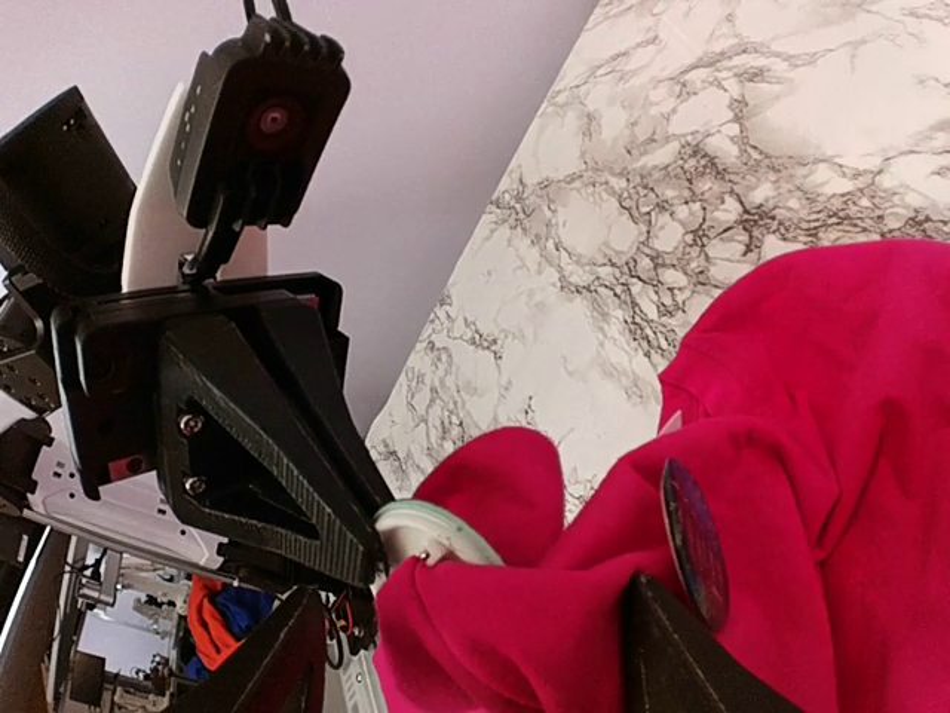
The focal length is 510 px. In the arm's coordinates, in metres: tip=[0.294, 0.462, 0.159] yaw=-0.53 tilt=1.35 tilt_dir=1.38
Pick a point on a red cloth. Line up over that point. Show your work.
Red cloth: pixel (809, 379)
Where the gripper would land: (468, 611)
Gap right in the picture ≈ 0.051 m
Gap up in the picture ≈ 0.083 m
Picture right, in the arm's axes = (cos(yaw), sin(yaw)) = (cos(-0.53), sin(-0.53)) = (0.863, -0.506)
Picture up, in the arm's axes = (-sin(yaw), cos(yaw)) = (0.506, 0.863)
Move = gap right × picture right + gap up × picture up = 0.051 × (0.863, -0.506) + 0.083 × (0.506, 0.863) = (0.086, 0.046) m
Target = tip + move = (0.294, 0.462) + (0.086, 0.046) = (0.380, 0.508) m
Length of the move = √(0.086² + 0.046²) = 0.098 m
Lined up already (within 0.02 m)? 0.098 ≥ 0.02, so no
